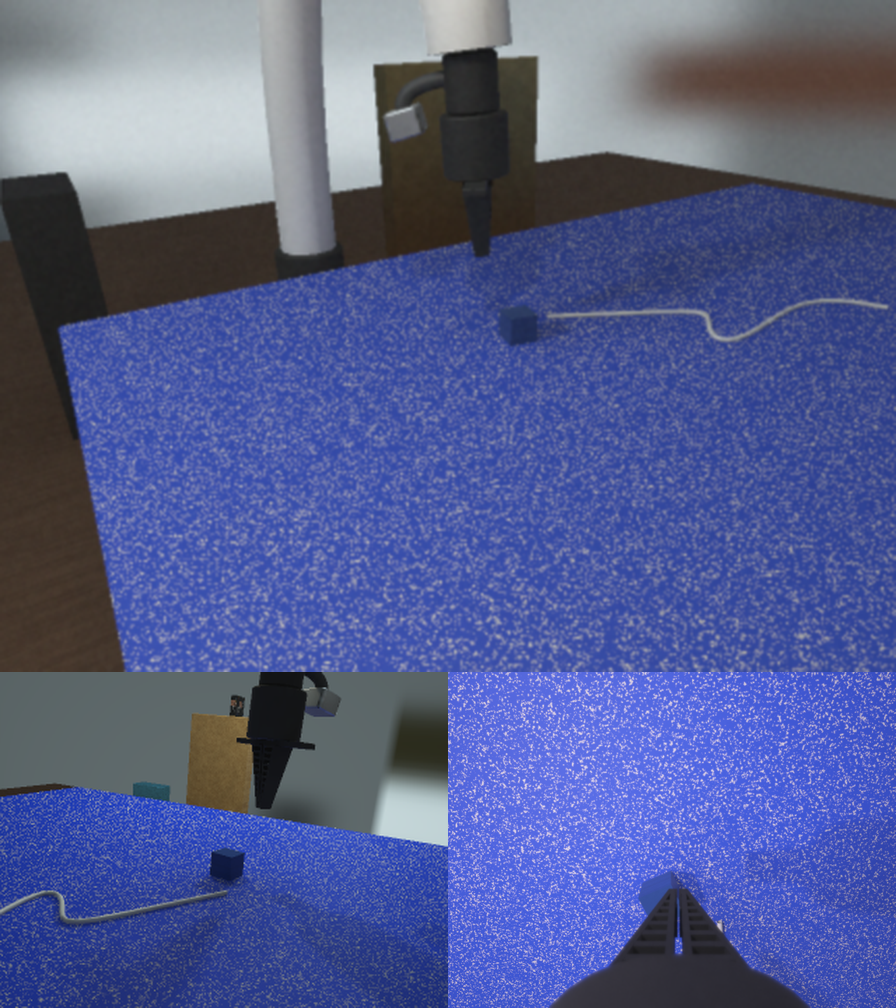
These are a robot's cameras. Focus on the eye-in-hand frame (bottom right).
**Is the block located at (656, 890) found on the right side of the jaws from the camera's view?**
No.

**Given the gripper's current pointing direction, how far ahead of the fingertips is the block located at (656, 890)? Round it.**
5 cm.

